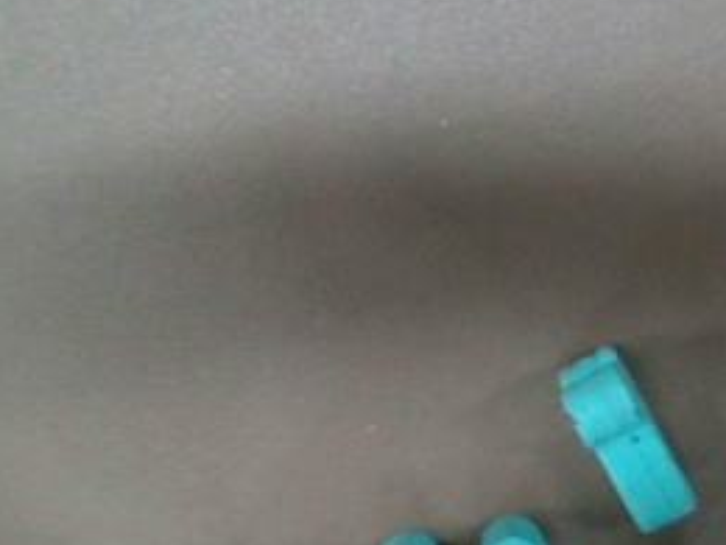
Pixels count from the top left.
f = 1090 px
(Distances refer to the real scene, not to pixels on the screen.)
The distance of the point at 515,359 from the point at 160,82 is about 5.8 cm.
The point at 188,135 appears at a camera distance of 14.3 cm.
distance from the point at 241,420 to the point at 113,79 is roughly 4.8 cm
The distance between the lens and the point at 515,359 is 14.5 cm.
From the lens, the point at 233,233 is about 14.6 cm away.
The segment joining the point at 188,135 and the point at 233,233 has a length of 1.4 cm.
